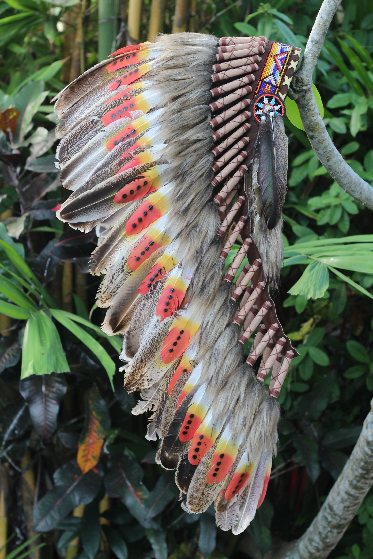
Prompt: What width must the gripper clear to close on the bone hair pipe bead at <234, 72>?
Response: 13 millimeters

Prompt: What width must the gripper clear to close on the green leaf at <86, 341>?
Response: 39 millimeters

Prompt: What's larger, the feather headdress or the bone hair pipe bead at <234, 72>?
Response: the feather headdress

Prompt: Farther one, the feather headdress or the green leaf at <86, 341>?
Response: the green leaf

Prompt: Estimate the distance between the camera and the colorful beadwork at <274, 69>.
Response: 786 millimeters

